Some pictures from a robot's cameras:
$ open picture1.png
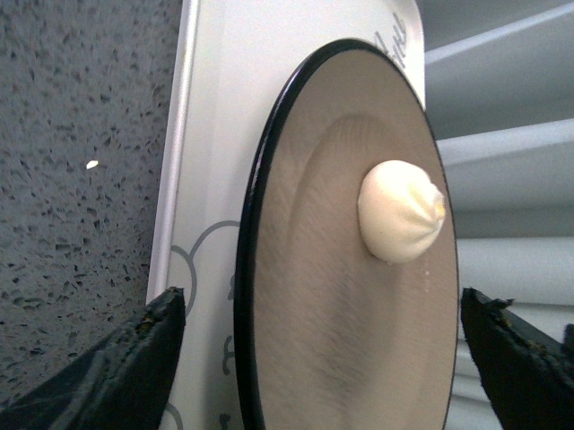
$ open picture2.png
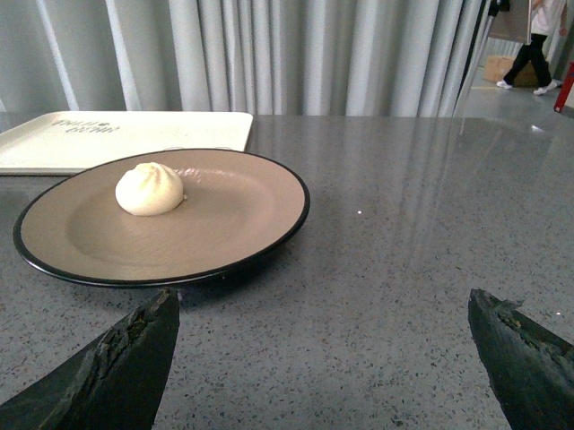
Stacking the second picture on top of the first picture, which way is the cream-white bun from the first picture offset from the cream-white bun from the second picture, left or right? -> right
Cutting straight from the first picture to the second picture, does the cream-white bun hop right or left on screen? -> left
